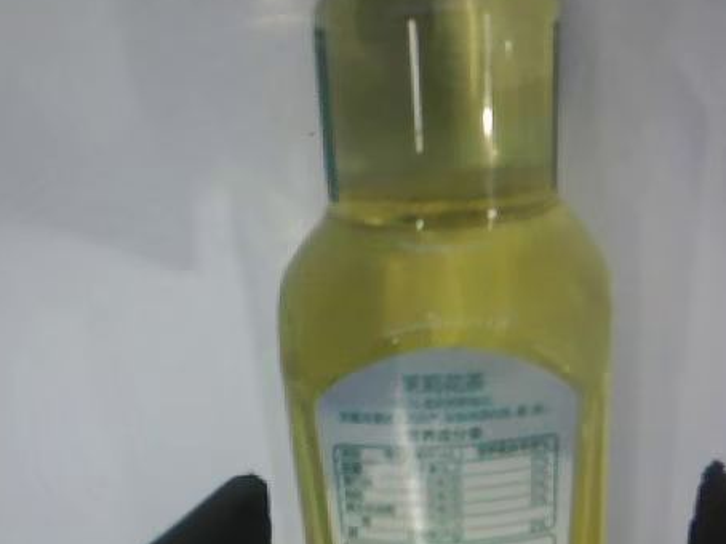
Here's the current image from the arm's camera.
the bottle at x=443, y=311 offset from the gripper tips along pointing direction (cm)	1.2
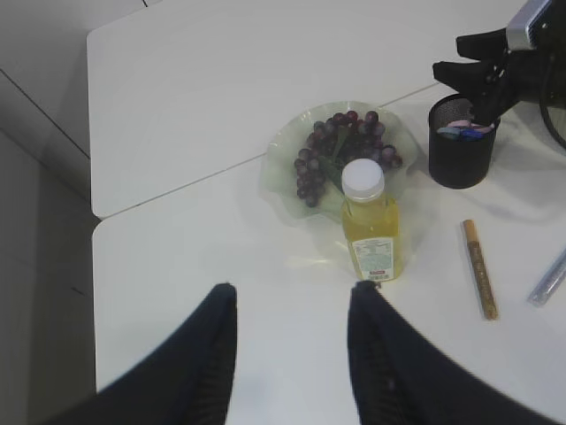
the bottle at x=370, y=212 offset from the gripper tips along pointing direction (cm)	30.2
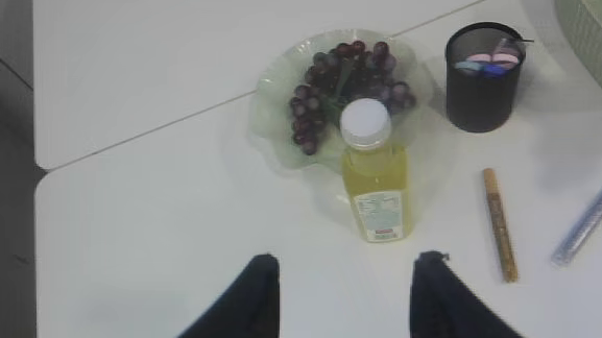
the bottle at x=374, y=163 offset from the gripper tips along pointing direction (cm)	30.4
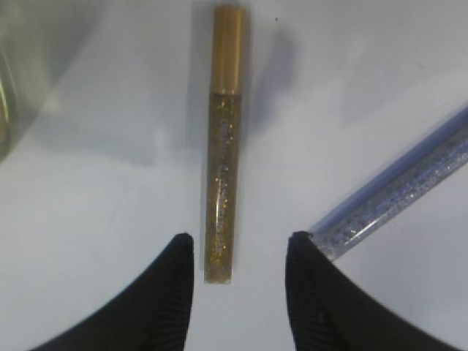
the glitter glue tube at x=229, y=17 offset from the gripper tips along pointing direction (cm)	4.5
